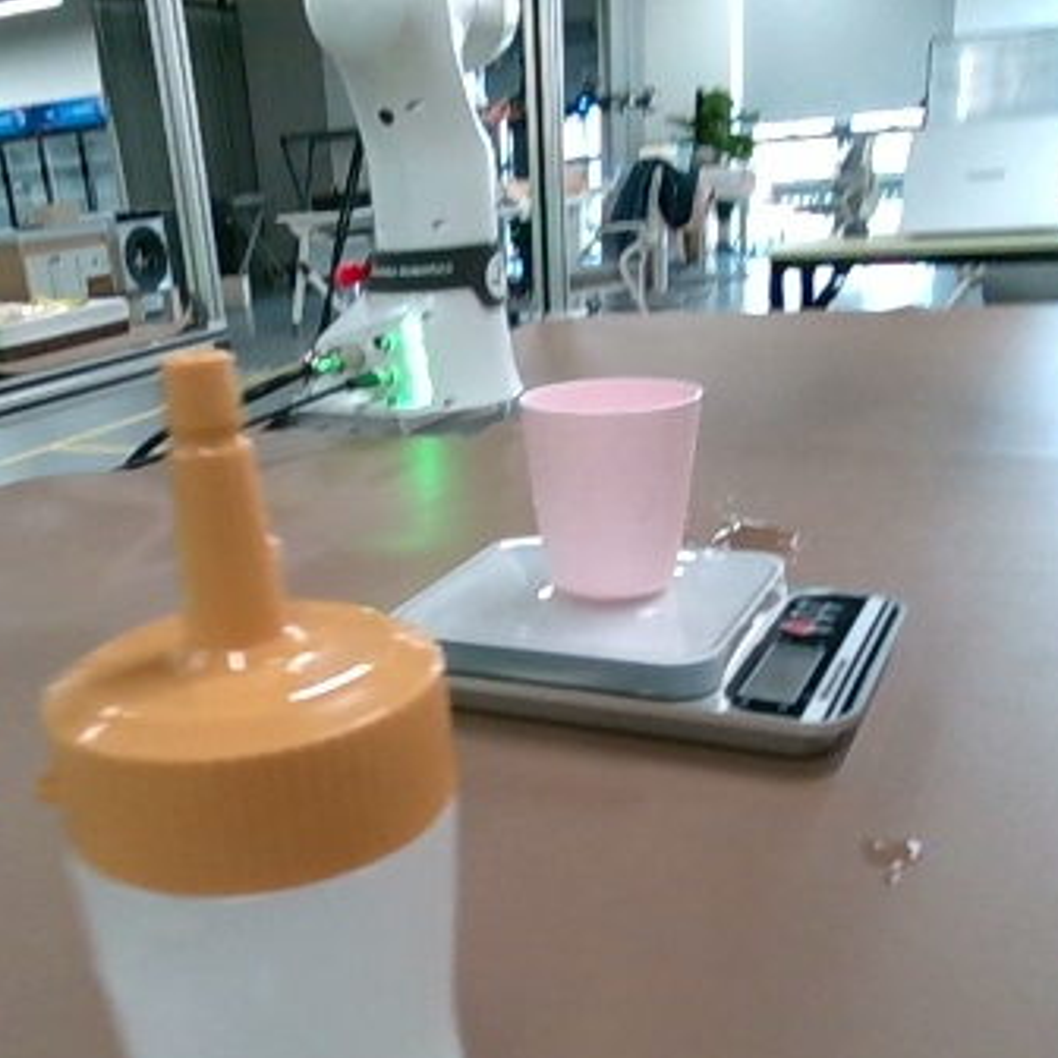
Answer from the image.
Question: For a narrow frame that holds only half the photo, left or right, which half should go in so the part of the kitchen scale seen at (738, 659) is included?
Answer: right

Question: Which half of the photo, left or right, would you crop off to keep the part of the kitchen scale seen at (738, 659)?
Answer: left

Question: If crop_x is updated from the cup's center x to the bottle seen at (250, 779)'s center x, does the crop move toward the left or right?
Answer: left

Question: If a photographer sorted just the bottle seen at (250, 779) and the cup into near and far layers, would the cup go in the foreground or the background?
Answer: the background

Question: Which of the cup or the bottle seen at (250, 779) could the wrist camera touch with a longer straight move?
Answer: the cup

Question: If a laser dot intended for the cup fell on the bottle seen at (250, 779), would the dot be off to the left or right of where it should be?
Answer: left

